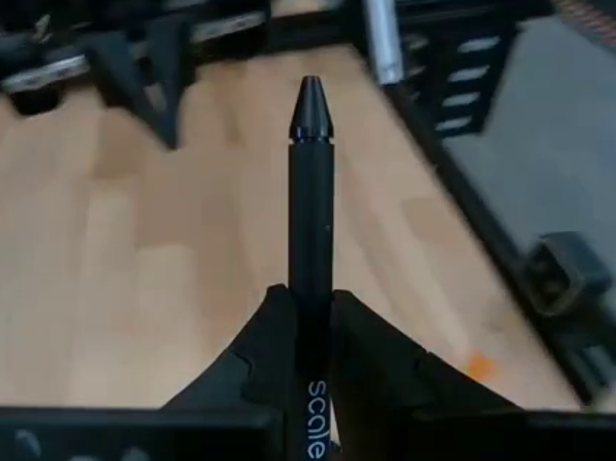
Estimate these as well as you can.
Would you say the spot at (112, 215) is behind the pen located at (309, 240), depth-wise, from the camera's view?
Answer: Yes.
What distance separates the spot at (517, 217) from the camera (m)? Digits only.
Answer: 1.538
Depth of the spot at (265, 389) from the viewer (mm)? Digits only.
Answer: 62
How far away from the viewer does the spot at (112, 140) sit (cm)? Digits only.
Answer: 50.2
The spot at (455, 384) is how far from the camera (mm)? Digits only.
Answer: 66
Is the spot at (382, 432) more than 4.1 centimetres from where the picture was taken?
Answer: Yes.
